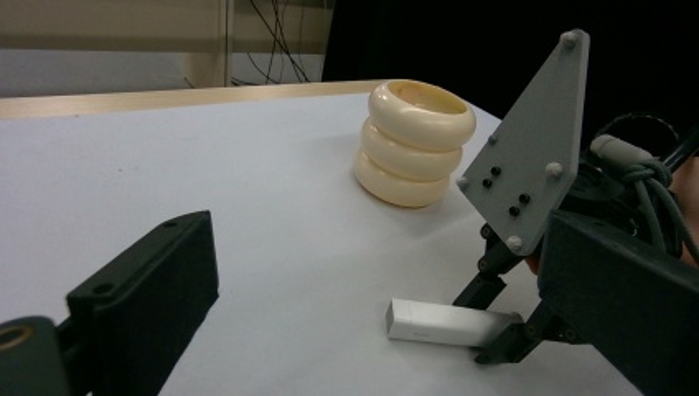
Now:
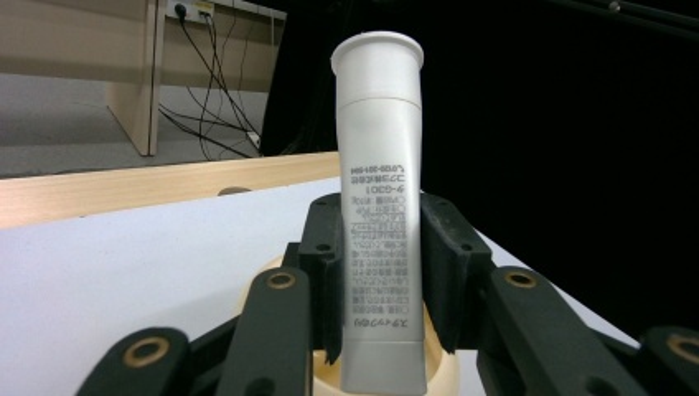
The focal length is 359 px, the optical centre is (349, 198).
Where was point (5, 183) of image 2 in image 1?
[203, 90]
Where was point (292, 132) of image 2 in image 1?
hidden
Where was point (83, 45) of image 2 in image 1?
[172, 22]
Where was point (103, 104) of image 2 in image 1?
[181, 77]
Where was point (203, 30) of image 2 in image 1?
[267, 1]
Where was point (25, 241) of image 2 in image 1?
[235, 109]
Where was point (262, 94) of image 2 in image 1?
[320, 56]
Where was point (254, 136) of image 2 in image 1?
hidden
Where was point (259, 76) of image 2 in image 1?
[316, 39]
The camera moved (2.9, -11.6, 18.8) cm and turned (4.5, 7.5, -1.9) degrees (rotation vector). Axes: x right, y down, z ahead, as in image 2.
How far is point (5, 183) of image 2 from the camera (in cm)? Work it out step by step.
In image 1: (203, 90)
Lens distortion: small
With the camera's turn undone = (203, 90) rotated by (-4.5, -7.5, 1.9) degrees = (152, 109)
Shift in x = 152 − 5 = 147 px
Pixels from centre = 152 − 349 = -197 px
Depth = (focal length × move right − pixels from centre × move ahead) ÷ shift = (359 × 2.9 − (-197) × 18.8) ÷ 147 = (1041.1 − (-3703.6)) ÷ 147 = 4744.7 ÷ 147 = 32.3 cm
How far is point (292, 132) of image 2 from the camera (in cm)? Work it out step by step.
In image 1: hidden, so can't triangulate
Estimated depth ≈ 157.5 cm
